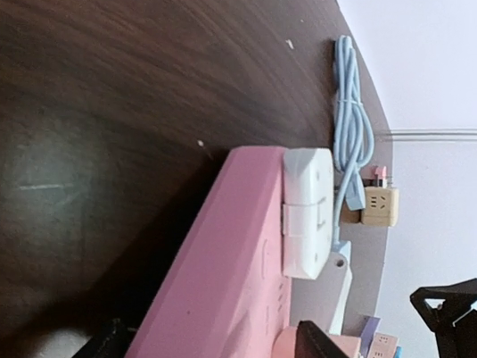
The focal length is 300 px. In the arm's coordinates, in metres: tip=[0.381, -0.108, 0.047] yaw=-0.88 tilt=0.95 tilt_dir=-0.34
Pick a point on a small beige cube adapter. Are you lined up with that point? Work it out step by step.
Small beige cube adapter: pixel (380, 212)
Going straight down, the gripper lands at: (211, 336)
Gap right in the picture ≈ 0.403 m
Gap up in the picture ≈ 0.008 m
Picture right, in the arm's axes = (cos(yaw), sin(yaw)) = (cos(-0.88), sin(-0.88)) = (0.637, -0.771)
Picture up, in the arm's axes = (-sin(yaw), cos(yaw)) = (0.771, 0.637)
Move = gap right × picture right + gap up × picture up = 0.403 × (0.637, -0.771) + 0.008 × (0.771, 0.637) = (0.263, -0.306) m
New position = tip + move = (0.381, -0.108) + (0.263, -0.306) = (0.644, -0.414) m
Distance to move = √(0.263² + (-0.306)²) = 0.403 m
Lined up (within 0.02 m)? 0.403 ≥ 0.02, so no
